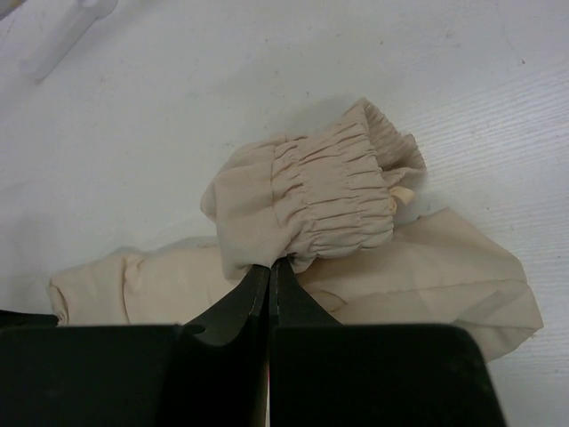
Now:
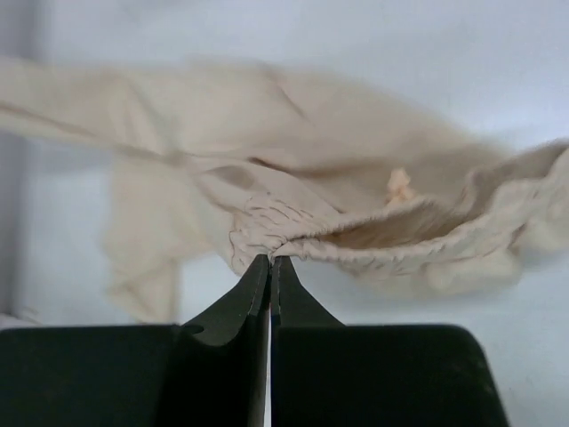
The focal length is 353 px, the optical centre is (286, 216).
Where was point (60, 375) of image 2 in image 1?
on the gripper
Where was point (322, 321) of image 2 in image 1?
on the gripper
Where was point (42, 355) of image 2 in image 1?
on the gripper
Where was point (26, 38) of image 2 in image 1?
out of view
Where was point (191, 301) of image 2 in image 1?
hidden
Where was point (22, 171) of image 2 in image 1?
out of view
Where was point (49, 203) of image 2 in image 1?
out of view
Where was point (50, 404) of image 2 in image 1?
on the gripper
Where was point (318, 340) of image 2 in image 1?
on the gripper
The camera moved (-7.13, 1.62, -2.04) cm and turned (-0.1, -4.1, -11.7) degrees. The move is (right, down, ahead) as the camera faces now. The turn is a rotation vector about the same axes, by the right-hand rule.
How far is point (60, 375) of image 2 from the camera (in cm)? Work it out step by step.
In image 1: it moves with the camera, so can't triangulate
Depth ≈ 3.1 cm
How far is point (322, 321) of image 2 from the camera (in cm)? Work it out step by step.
In image 1: it moves with the camera, so can't triangulate
Depth ≈ 7.9 cm
